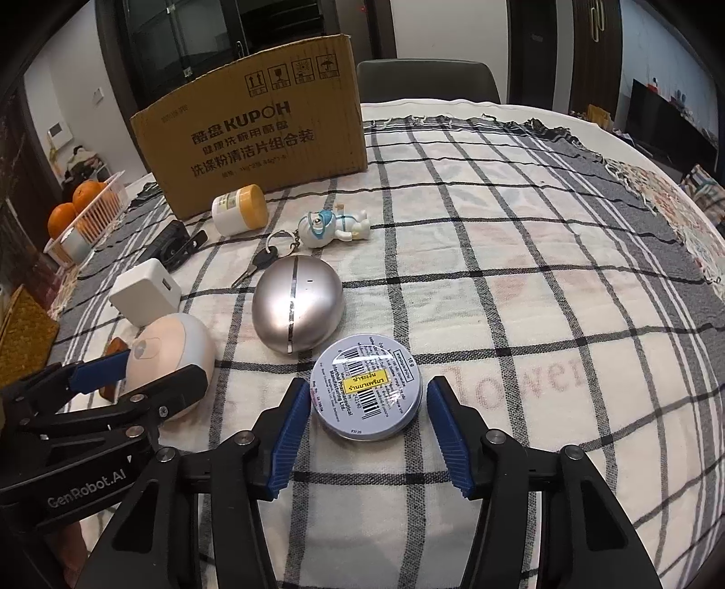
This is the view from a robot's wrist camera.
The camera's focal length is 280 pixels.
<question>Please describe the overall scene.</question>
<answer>A table covered with a white and dark checked cloth holds a cardboard box, a small figurine keychain, a silver rounded object, a white cube-like item and a round labelled container. A black gripper with blue pads reaches in from the foreground. A chair, dark cabinetry and a basket holding orange fruit are visible around the table.</answer>
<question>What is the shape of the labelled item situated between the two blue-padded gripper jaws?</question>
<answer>Round and flat, like a disc.</answer>
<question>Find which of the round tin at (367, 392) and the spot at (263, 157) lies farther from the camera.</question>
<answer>the spot at (263, 157)</answer>
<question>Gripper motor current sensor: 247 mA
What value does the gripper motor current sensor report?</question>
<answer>The gripper motor current sensor reports 247 mA.</answer>
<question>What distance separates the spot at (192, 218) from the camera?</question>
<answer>10.6 inches</answer>
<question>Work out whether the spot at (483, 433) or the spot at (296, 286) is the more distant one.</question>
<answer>the spot at (296, 286)</answer>
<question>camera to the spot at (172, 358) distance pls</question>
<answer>4.8 inches</answer>
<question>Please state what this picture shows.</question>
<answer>The picture shows a black gripper with blue pads positioned around a round labelled container on a table, with various small household items and a cardboard box nearby.</answer>
